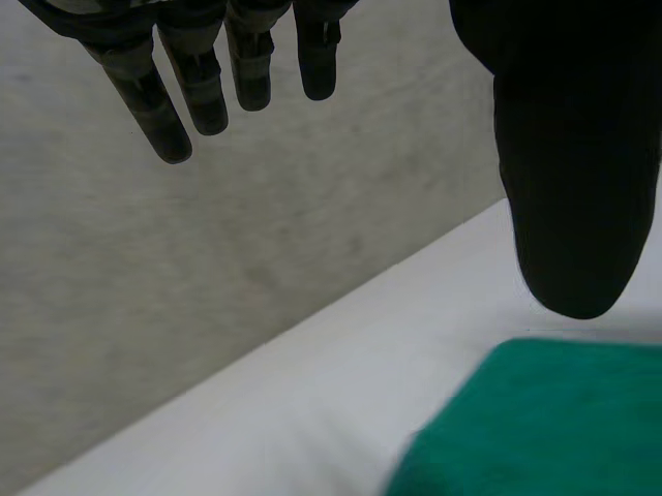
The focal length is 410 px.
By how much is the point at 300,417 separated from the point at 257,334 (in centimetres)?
26.4

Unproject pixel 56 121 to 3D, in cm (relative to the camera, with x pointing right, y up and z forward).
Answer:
(-37.5, 17.7, 54.8)

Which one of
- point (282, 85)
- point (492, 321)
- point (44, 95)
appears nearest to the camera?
point (492, 321)

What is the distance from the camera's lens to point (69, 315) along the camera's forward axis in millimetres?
553

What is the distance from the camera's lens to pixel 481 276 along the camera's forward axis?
55.4cm

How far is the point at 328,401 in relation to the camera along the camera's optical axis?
1.380 ft

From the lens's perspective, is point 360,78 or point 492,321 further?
point 360,78

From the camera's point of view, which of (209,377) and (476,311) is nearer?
(476,311)

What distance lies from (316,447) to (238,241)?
0.370 metres

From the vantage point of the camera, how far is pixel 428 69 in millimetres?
805

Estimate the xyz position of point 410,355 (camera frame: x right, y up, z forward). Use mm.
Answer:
(84, -113, 437)

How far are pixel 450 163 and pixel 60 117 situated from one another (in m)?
0.674

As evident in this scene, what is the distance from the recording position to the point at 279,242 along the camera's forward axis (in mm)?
679

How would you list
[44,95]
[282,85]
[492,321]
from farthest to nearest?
[282,85], [44,95], [492,321]

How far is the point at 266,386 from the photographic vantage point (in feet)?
1.683

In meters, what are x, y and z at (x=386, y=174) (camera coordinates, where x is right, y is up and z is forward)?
(0.102, 0.146, 0.766)

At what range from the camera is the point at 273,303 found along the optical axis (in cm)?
67.4

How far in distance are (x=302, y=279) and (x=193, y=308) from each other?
0.182 m

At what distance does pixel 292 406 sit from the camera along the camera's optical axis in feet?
1.449

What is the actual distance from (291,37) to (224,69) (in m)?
0.134

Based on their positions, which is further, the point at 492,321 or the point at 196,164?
the point at 196,164

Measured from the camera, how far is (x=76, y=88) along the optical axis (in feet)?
1.828

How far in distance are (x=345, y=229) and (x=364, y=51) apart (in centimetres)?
33.4
